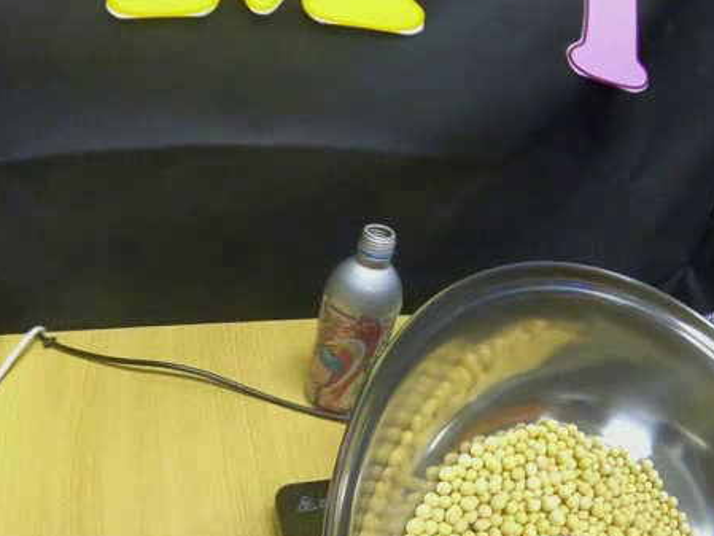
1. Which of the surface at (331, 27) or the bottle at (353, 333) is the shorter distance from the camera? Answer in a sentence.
Of the surface at (331, 27) and the bottle at (353, 333), nearest the camera position is the bottle at (353, 333).
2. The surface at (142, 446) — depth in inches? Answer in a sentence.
The surface at (142, 446) lies at roughly 12.2 inches from the camera.
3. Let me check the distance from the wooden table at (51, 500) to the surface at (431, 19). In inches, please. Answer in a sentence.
The distance of the wooden table at (51, 500) from the surface at (431, 19) is about 23.2 inches.
